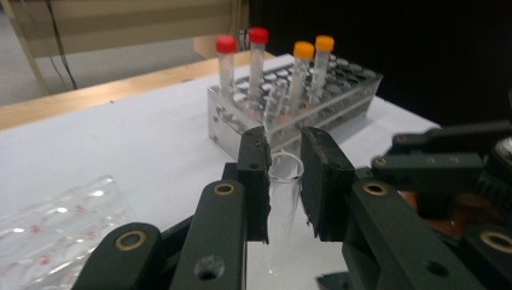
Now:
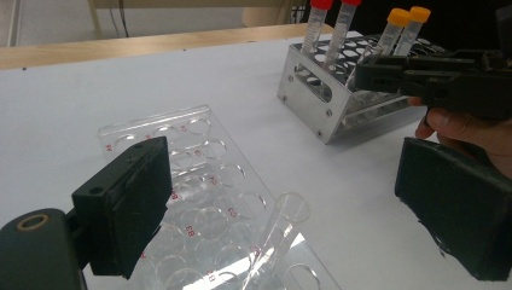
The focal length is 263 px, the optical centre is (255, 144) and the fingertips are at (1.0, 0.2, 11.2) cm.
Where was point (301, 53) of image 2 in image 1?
[219, 96]
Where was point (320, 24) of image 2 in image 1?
[231, 66]
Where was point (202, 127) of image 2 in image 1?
[103, 201]
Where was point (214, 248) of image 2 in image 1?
out of view
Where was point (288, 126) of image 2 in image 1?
[219, 167]
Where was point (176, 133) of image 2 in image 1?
[72, 214]
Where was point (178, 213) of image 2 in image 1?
out of view
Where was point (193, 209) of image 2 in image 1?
out of view
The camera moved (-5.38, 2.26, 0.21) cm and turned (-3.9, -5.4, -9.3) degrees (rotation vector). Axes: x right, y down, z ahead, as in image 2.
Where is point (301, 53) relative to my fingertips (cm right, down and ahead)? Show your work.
Same point in image 1: (219, 96)
Lens distortion: small
Without the rotation = (219, 96) rotated by (3.9, 5.4, 9.3) degrees = (253, 74)
Shift in x = 253 − 301 = -48 px
Pixels from centre = 253 − 255 = -2 px
Depth = (focal length × move right − pixels from centre × move ahead) / shift = (263 × (-5.38) − (-2) × 0.21) / (-48) = (-1414.94 − (-0.42)) / (-48) = -1414.52 / (-48) = 29.5 cm
Right of the camera = (x − centre x) × depth / focal length = (301 − 255) × 29.5 / 263 = 5.2 cm
Down from the camera = (y − centre y) × depth / focal length = (53 − 144) × 29.5 / 263 = -10.2 cm
Offset = (right, down, depth) − fingertips = (5.2, -10.2, 29.5) − (1.0, 0.2, 11.2) = (4.2, -10.4, 18.3) cm
Would closing now pinch that exact spot? no
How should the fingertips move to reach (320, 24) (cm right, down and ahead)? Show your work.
Same point in image 1: (231, 66)
Lens distortion: small
Without the rotation = (231, 66) rotated by (3.9, 5.4, 9.3) degrees = (270, 45)
Shift in x = 270 − 320 = -50 px
Pixels from centre = 270 − 255 = 15 px
Depth = (focal length × move right − pixels from centre × move ahead) / shift = (263 × (-5.38) − 15 × 0.21) / (-50) = (-1414.94 − 3.15) / (-50) = -1418.09 / (-50) = 28.4 cm
Right of the camera = (x − centre x) × depth / focal length = (320 − 255) × 28.4 / 263 = 7.0 cm
Down from the camera = (y − centre y) × depth / focal length = (24 − 144) × 28.4 / 263 = -13.0 cm
Offset = (right, down, depth) − fingertips = (7.0, -13.0, 28.4) − (1.0, 0.2, 11.2) = (6.0, -13.2, 17.2) cm
Would closing now pinch that exact spot? no
